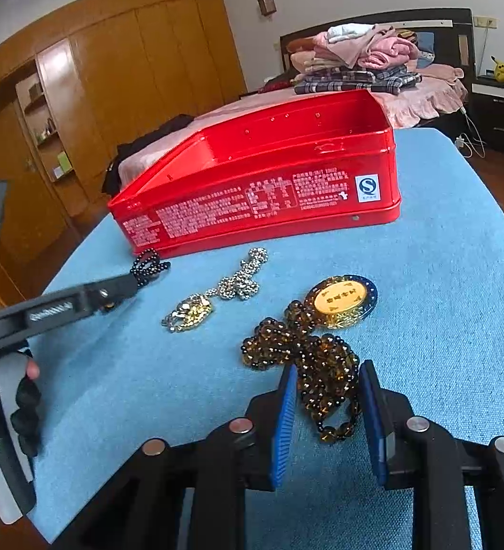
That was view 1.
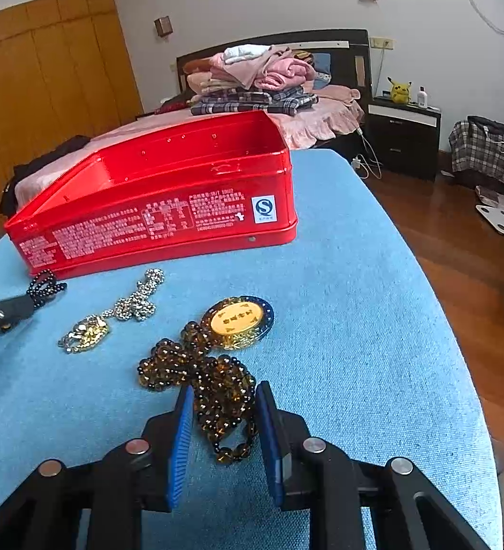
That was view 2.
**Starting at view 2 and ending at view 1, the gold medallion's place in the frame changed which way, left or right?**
right

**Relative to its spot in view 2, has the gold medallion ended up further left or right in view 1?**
right

